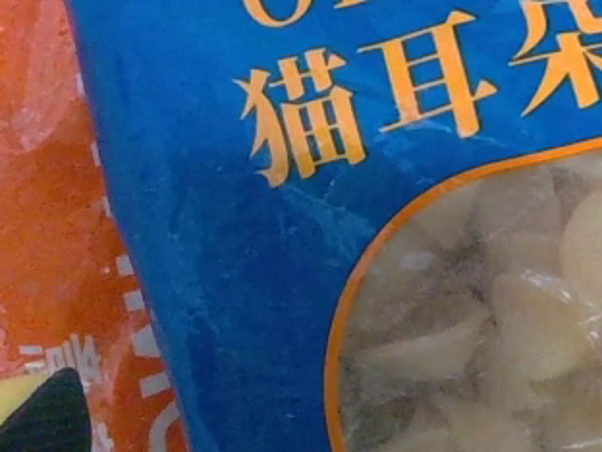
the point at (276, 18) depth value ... 100 mm.
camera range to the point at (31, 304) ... 124 mm.
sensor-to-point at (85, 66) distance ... 110 mm.
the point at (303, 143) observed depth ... 98 mm.
